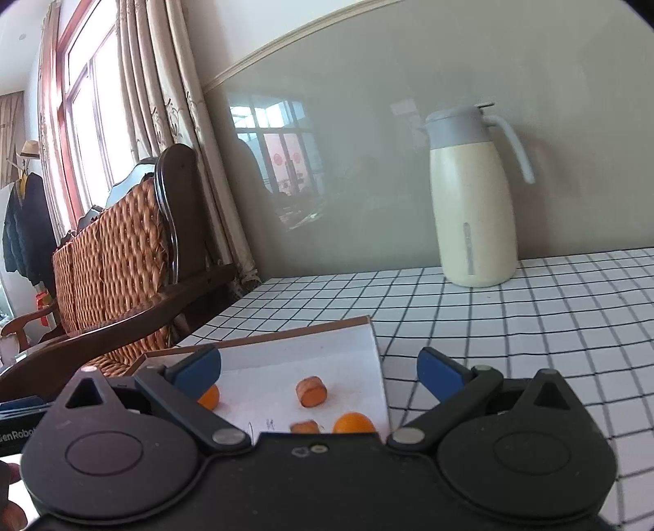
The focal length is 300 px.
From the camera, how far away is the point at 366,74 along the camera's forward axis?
502 mm

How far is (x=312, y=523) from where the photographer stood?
0.04 meters

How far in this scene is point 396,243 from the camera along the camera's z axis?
60.9cm

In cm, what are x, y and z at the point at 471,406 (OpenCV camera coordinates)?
(3.9, 3.3, 6.6)

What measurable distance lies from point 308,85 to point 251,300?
483 mm

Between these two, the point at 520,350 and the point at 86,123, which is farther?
the point at 86,123

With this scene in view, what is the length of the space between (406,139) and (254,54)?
430 mm

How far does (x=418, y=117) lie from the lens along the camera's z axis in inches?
19.41

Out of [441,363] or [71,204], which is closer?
[441,363]

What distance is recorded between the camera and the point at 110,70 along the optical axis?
97.3 centimetres

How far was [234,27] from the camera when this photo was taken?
592mm

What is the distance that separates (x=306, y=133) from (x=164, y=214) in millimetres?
383

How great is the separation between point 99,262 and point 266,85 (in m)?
0.85

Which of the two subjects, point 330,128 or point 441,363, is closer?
point 441,363

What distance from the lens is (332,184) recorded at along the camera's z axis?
0.63m

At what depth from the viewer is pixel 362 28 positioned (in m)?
0.46

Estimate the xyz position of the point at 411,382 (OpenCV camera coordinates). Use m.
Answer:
(0.093, 0.106, 0.288)
